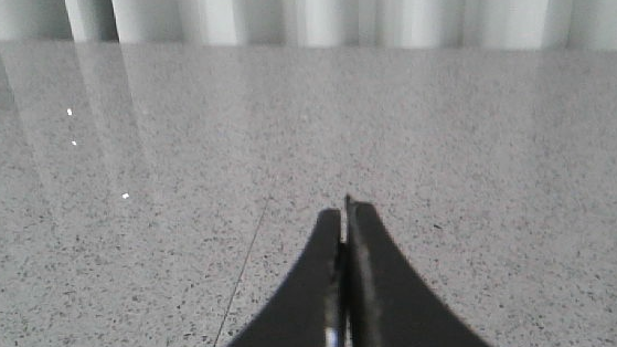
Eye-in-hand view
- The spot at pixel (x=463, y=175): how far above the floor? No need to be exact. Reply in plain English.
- Its height is 0 cm.
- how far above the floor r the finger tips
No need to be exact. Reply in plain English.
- I'd estimate 16 cm.
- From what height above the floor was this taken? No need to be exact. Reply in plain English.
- The camera is at 24 cm.
